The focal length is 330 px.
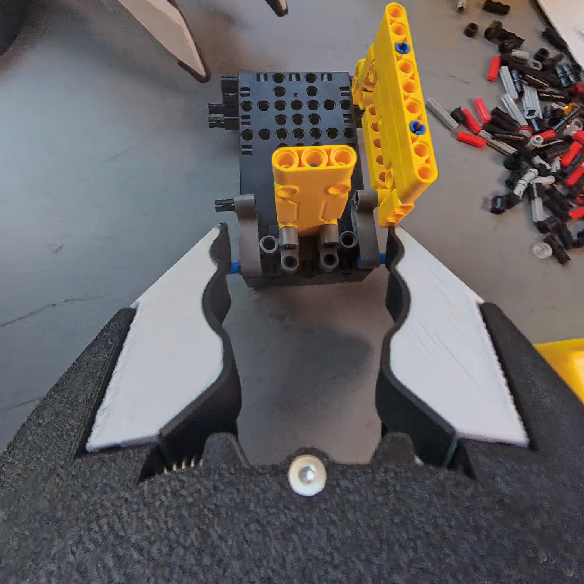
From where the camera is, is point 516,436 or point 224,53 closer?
point 516,436

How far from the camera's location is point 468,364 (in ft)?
0.24

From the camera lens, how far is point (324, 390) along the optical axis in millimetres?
158

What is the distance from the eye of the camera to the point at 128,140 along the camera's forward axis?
6.96 inches

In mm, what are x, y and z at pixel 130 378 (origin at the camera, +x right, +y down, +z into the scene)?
(-34, 18, 75)

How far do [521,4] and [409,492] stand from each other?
29.7 centimetres

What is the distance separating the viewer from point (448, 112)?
18.2cm

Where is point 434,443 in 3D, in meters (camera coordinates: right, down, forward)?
(0.028, 0.029, 0.067)

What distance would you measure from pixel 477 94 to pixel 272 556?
0.775ft

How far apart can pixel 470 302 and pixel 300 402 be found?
9.3 centimetres

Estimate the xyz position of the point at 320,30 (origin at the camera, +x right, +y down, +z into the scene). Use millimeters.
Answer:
(19, -162, 190)

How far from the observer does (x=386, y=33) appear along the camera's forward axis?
10.7cm

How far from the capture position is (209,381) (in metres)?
0.07

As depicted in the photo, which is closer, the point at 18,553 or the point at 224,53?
the point at 18,553

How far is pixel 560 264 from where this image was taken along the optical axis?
6.62 inches

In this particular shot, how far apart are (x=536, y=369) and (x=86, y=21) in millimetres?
273

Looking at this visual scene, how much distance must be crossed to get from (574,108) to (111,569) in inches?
10.38

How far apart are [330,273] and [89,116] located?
0.518 ft

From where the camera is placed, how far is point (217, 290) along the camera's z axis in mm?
102

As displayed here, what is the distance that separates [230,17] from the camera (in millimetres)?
191

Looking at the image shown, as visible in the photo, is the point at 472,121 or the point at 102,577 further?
the point at 472,121
